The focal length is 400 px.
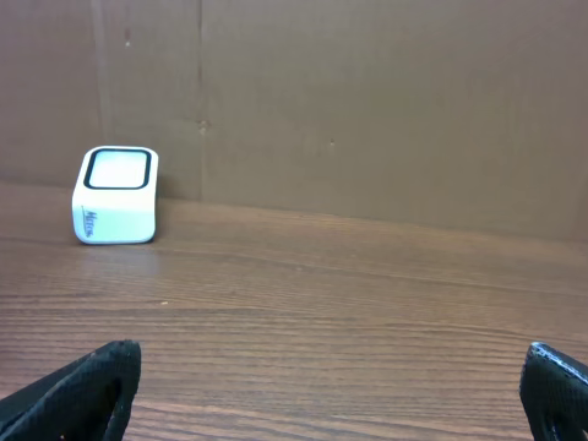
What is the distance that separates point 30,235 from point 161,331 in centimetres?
25.7

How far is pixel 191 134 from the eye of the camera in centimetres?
62.2

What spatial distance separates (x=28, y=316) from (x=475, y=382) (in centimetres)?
40.9

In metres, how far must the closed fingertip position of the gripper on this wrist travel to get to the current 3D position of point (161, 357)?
0.292

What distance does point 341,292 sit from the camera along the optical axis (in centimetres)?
45.3

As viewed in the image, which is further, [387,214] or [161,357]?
[387,214]

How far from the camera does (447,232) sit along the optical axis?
0.627 metres

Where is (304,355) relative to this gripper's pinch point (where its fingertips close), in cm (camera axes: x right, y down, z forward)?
(0.2, 8.7, 26.4)

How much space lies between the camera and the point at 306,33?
0.554 meters

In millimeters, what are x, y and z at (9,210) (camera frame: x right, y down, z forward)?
(-388, -14, 574)

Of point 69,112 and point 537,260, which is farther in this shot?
point 69,112

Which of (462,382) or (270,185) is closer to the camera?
(462,382)

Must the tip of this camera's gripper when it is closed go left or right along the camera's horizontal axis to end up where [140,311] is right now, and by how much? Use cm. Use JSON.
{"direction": "left", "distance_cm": 15.6}

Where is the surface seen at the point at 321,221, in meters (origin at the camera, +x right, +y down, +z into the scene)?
(0.045, 0.001, 0.625)

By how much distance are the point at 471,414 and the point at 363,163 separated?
400 millimetres

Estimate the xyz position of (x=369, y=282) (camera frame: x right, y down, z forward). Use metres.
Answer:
(0.092, 0.075, 0.477)

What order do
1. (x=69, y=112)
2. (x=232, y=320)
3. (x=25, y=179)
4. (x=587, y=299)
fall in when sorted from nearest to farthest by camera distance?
(x=232, y=320), (x=587, y=299), (x=69, y=112), (x=25, y=179)

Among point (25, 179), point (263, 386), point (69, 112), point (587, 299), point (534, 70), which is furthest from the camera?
point (25, 179)

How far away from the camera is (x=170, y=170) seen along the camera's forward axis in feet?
2.129

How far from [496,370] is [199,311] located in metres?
0.291

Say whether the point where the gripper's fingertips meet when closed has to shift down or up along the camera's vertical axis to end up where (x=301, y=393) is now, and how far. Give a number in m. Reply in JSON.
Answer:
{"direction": "down", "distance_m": 0.105}

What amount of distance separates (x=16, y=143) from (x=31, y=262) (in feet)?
0.938

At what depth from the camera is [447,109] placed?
58.0 cm

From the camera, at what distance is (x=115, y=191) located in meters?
0.502

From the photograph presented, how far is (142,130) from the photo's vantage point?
625mm

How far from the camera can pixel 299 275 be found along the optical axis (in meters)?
0.479

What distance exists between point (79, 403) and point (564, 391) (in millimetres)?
93
